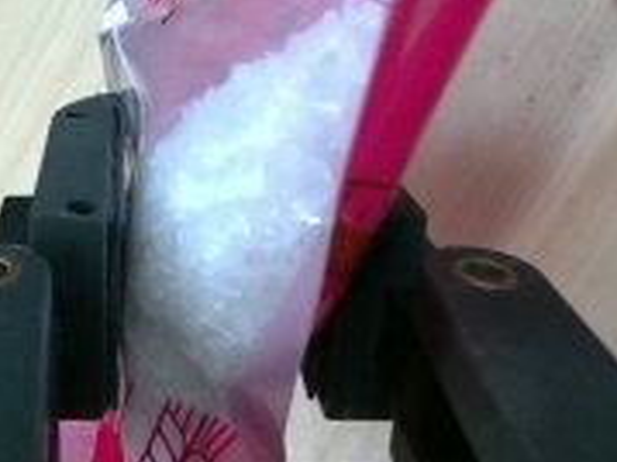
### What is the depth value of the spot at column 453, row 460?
78 mm.

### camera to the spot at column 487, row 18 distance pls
215 mm.

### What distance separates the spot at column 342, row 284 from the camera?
84 mm.

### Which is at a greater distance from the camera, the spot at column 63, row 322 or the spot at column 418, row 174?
The spot at column 418, row 174.

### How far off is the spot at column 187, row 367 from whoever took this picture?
85 mm.

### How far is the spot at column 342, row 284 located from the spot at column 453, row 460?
20 mm.

